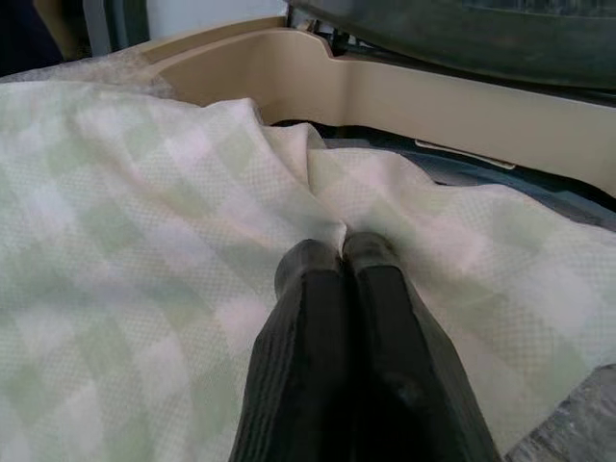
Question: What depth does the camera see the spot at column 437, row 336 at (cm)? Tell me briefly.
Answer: The depth is 6.4 cm.

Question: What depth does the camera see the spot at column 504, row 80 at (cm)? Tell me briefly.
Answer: The depth is 36.6 cm.

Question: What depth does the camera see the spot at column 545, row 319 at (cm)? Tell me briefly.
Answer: The depth is 8.2 cm.

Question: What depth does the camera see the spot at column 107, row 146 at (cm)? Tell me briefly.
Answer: The depth is 11.9 cm.

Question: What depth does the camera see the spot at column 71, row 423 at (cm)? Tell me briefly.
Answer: The depth is 9.0 cm.

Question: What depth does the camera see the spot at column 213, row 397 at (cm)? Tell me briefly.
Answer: The depth is 8.7 cm.

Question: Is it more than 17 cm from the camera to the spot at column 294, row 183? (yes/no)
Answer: no

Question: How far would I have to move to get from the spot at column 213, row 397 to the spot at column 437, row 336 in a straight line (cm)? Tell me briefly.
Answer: My estimate is 5.3 cm.

